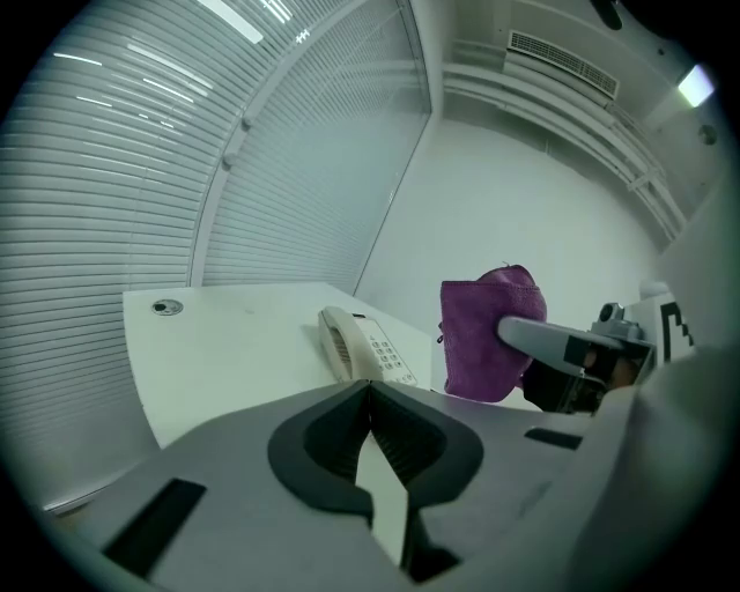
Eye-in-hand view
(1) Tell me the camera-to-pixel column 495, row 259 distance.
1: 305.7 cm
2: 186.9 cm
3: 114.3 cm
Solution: 3
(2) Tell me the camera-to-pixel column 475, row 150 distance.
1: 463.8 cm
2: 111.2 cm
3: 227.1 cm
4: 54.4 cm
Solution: 2
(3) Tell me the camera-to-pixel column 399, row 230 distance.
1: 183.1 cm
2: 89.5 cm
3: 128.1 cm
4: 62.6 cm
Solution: 3
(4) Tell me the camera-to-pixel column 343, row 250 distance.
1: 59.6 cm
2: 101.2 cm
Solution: 2
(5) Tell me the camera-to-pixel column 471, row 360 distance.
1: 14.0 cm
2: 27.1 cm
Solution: 1
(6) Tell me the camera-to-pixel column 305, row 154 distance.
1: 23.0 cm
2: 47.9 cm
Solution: 2
